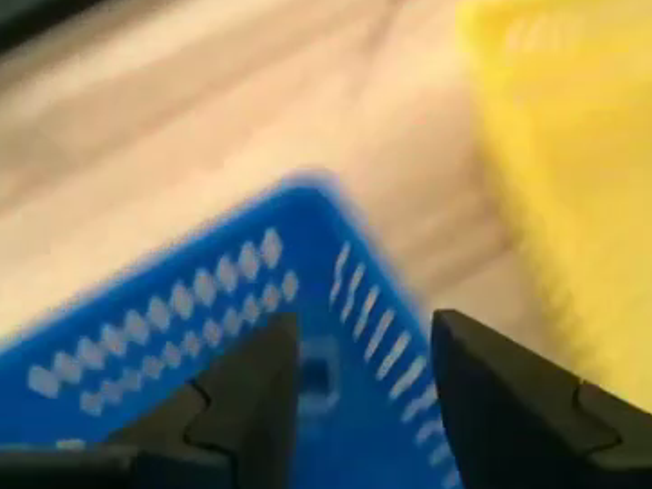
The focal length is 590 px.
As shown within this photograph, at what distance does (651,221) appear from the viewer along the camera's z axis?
19.7 centimetres

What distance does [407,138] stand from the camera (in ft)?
0.713

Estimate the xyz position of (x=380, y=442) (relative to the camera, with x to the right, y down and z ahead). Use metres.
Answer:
(0.016, 0.057, 0.170)

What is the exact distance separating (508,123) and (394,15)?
10.5 centimetres

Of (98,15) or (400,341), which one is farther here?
(98,15)

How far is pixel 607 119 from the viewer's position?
0.209 m

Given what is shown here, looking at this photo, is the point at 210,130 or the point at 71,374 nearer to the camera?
the point at 71,374

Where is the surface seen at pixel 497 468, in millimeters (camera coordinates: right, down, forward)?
(23, 30, 78)

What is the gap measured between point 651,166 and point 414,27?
0.103 meters

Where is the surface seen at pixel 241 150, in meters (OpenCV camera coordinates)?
(-0.032, -0.035, 0.220)

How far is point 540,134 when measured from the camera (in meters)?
0.209

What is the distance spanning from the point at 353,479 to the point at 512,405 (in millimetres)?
108

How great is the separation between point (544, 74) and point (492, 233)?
56 millimetres

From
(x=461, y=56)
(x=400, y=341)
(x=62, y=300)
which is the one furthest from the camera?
(x=461, y=56)

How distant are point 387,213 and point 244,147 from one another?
0.197 ft

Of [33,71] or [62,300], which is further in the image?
[33,71]

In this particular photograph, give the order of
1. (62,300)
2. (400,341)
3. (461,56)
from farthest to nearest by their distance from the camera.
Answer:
(461,56)
(62,300)
(400,341)

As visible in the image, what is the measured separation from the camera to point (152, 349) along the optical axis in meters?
0.166

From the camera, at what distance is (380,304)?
147 millimetres

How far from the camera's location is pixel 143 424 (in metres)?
0.065

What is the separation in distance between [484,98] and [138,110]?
0.137 meters

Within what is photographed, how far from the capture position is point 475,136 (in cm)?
21.5

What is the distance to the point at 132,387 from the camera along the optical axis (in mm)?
175
